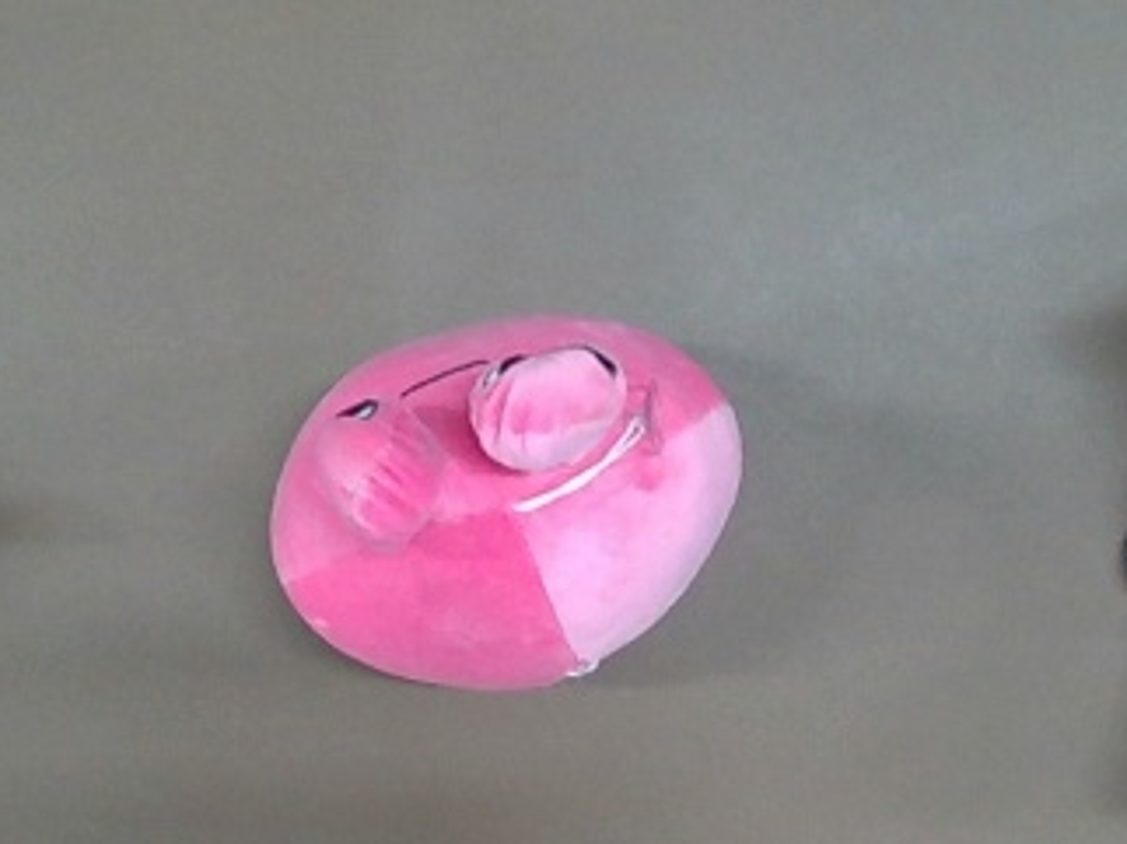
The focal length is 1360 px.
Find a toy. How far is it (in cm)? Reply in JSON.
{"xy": [509, 492], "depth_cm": 46.6}
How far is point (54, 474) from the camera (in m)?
0.626
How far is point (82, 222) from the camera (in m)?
0.610
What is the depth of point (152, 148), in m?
0.605
